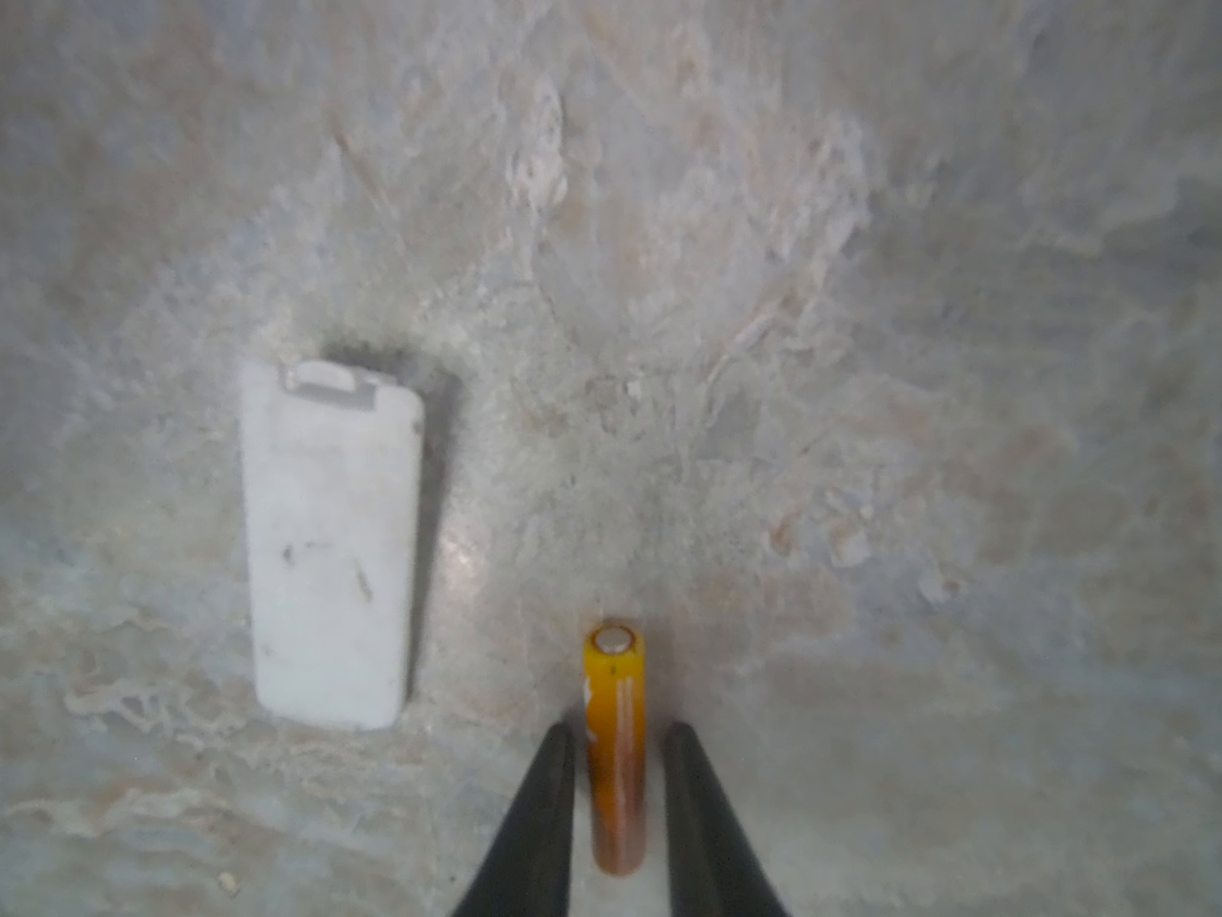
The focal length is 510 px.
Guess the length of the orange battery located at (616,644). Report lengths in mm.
45 mm

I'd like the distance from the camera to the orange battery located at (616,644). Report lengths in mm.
87 mm

